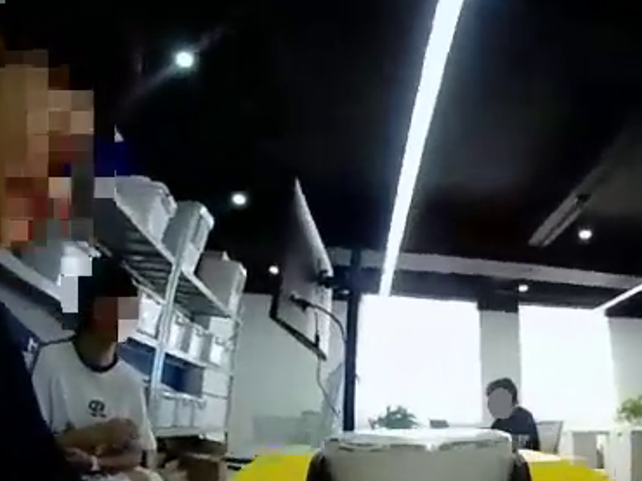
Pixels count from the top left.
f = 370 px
closest between point (530, 429) and the cup lid at (417, 467):
The cup lid at (417, 467).
nearer of point (375, 73) and point (561, 386):
Point (375, 73).
camera-to-point (537, 388) distance:
3.82 meters.
point (406, 353) depth (from camera):
4.29 meters.
point (382, 266) distance from lens:
4.31 meters.
straight-line distance point (242, 434) to the cup lid at (417, 467):
4.47 meters.
